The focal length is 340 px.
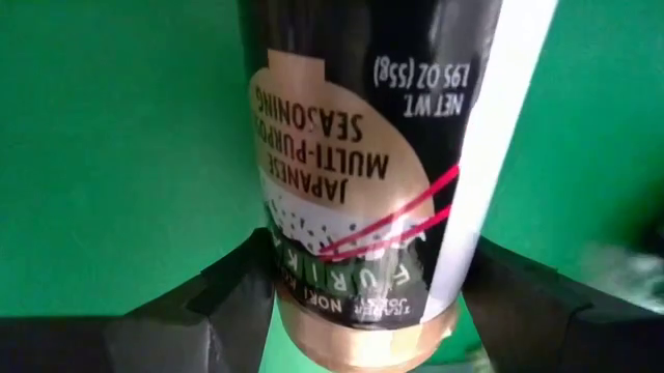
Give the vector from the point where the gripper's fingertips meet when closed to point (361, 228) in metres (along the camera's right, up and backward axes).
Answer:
(-0.006, 0.011, 0.043)

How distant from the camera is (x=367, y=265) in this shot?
70mm

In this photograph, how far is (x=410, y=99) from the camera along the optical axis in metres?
0.052

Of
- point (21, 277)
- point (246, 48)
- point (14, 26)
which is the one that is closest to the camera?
point (246, 48)

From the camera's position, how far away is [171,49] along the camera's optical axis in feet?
0.315

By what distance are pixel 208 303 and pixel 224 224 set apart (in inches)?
2.95

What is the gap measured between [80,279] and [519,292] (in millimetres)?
166

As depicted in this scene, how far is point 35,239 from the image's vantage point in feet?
0.423

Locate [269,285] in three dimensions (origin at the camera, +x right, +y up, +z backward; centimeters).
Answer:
(-1.8, -2.6, -9.1)

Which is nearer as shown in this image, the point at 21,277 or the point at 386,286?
the point at 386,286

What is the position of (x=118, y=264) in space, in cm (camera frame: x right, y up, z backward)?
(-9.2, -3.2, -14.0)

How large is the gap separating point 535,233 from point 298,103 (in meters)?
0.139

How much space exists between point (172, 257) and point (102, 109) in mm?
65

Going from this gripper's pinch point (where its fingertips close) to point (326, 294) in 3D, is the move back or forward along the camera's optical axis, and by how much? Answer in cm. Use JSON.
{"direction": "back", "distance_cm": 3.3}

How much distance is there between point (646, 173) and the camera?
0.455ft

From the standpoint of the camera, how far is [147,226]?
0.130m

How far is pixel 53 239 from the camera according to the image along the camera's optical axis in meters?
0.130

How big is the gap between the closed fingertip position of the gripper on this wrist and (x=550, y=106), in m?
0.081

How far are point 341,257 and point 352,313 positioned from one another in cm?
1.6

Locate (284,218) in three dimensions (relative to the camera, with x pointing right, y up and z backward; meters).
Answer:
(-0.011, -0.006, -0.074)

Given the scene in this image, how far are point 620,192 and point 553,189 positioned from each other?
0.107 feet

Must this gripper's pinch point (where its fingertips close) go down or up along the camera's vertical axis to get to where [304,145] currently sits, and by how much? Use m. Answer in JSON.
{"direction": "up", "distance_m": 0.026}

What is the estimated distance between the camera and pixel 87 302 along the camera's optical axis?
151mm

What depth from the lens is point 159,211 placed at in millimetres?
127

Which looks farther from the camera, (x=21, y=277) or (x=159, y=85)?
(x=21, y=277)

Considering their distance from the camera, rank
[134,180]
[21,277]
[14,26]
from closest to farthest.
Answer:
[14,26] < [134,180] < [21,277]
